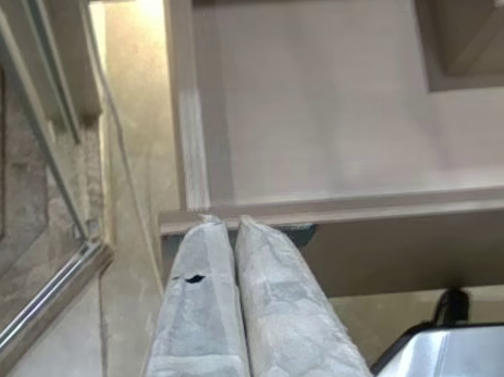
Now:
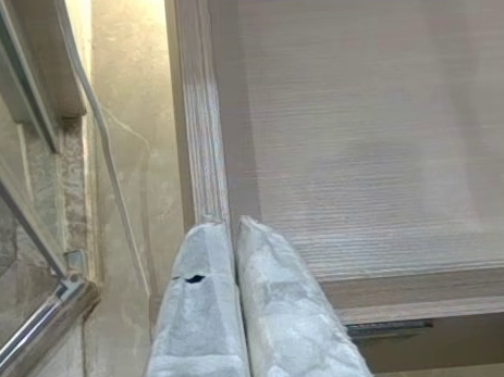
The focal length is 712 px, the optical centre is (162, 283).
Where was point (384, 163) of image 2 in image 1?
[322, 148]
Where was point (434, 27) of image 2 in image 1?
[360, 51]
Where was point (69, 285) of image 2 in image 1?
[90, 245]
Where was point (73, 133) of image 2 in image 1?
[92, 128]
